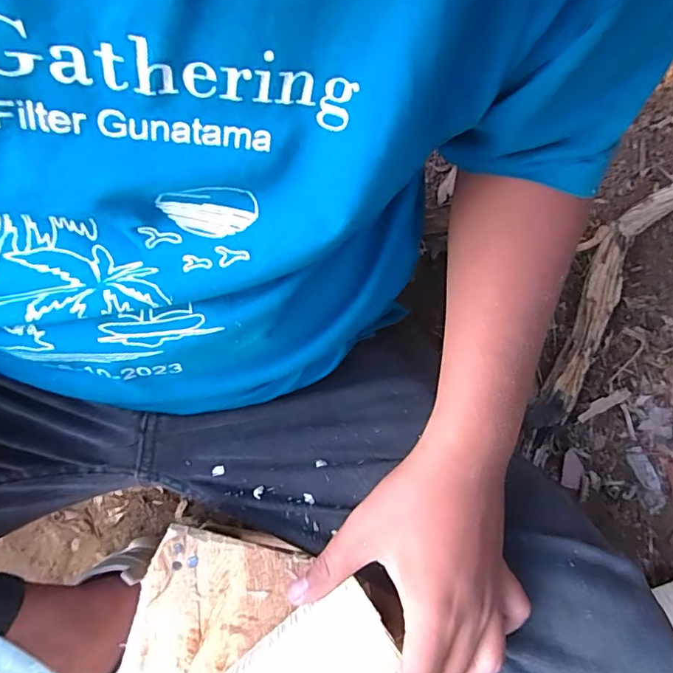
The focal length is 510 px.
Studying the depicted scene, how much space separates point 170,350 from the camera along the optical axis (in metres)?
0.256

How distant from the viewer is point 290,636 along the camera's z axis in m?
0.276

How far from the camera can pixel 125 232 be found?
0.774ft

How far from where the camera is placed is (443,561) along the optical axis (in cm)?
25.2

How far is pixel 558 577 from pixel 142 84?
354mm

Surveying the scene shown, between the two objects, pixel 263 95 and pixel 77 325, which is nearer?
pixel 263 95

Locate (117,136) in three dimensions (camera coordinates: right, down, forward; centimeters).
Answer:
(-8.0, -7.3, 20.3)

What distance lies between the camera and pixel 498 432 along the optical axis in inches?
10.58

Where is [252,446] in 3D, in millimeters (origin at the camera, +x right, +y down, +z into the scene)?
(-57, 78, 352)

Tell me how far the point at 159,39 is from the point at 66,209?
0.257 feet

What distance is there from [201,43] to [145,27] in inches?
0.66

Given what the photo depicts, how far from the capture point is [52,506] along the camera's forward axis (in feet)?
1.219

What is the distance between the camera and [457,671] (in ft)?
0.864

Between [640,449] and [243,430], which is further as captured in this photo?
[640,449]

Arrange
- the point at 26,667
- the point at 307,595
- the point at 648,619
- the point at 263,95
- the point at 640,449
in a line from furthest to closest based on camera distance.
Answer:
the point at 640,449
the point at 648,619
the point at 307,595
the point at 26,667
the point at 263,95

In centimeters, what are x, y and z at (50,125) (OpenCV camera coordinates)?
(-10.2, -7.4, 19.8)

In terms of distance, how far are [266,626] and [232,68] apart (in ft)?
1.002

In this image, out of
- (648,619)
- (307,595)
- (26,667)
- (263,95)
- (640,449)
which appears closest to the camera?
(263,95)

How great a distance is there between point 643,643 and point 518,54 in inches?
13.89

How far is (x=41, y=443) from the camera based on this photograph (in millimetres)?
330

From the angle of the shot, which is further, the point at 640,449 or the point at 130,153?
the point at 640,449

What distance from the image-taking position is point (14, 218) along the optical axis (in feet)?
0.767

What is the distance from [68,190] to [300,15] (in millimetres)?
110
